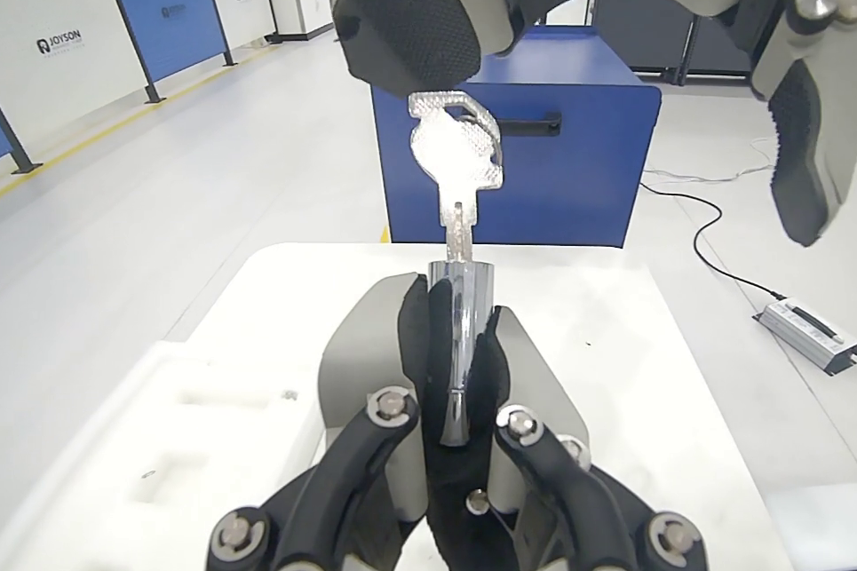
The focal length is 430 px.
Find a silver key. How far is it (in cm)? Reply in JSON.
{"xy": [460, 153], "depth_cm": 12.4}
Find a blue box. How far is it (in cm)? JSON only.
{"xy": [571, 186], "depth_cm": 65.6}
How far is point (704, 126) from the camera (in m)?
2.923
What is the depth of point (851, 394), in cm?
116.3
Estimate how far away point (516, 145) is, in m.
0.621
